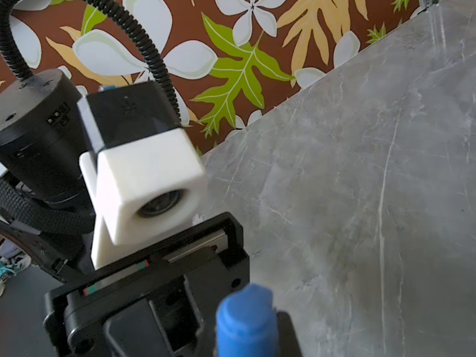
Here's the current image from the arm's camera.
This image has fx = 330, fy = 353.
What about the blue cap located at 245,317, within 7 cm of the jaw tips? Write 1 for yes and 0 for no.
1
